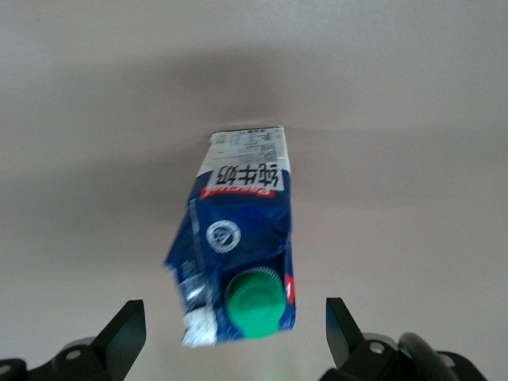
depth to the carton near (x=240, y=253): 16.2cm.
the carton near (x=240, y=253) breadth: 6.3cm.
